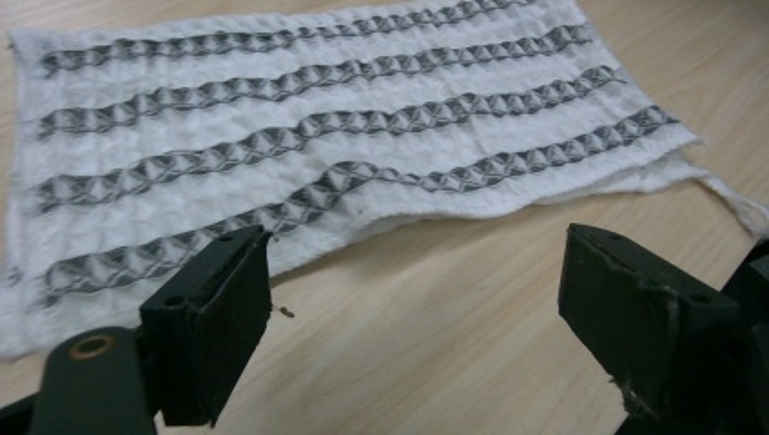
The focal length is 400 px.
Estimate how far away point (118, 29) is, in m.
0.181
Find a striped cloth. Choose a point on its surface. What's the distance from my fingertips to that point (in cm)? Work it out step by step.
Where the fingertips would meet: pixel (418, 243), depth: about 11.4 cm
Striped cloth: pixel (347, 136), depth: about 15.4 cm
Ahead = object depth - fingertip depth = 15.4 - 11.4 = 4.0 cm
Right of the fingertips: about -2.4 cm
Down from the fingertips: about -3.9 cm
Distance = sqrt(ahead^2 + right^2 + down^2) = sqrt(4.0^2 + (-2.4)^2 + (-3.9)^2) = 6.1 cm
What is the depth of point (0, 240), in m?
0.127
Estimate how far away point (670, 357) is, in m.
0.062
